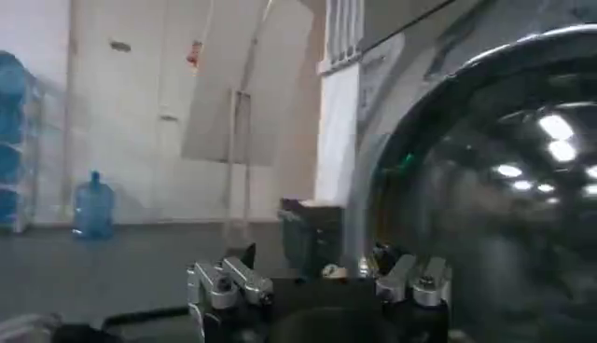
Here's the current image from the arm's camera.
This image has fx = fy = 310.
camera to the point at <257, 292> distance pls
[1] 5.2 in [2] 7.4 in
1
How far is the point at <251, 295> from where the picture was taken?
[1] 5.2 in [2] 9.0 in
1
